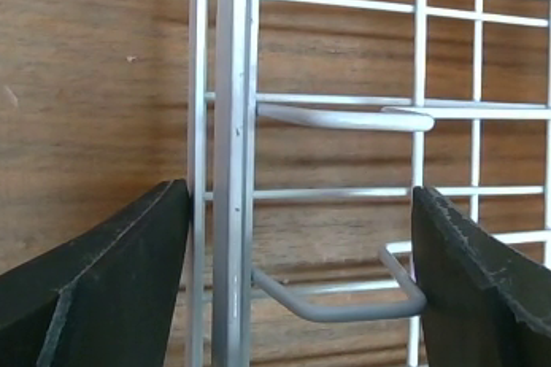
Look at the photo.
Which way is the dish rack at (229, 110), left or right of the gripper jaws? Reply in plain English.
Left!
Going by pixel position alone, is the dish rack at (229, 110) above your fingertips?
Yes
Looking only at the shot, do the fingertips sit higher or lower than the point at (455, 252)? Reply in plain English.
In the shot, the fingertips appear higher than the point at (455, 252).
